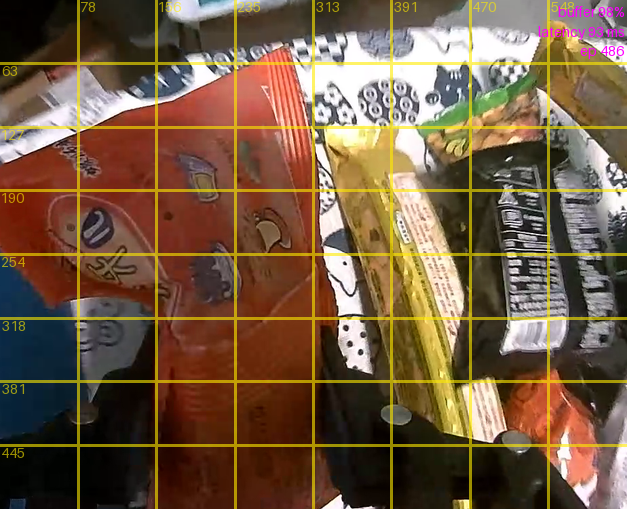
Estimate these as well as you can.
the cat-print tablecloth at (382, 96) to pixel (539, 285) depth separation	9.4 cm
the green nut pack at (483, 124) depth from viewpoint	22.0 cm
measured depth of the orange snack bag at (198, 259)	8.5 cm
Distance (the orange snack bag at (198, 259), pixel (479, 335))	11.7 cm
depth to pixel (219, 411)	8.9 cm
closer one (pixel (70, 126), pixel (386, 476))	Pixel (386, 476)
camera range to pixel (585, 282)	15.3 cm
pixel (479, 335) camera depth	15.3 cm
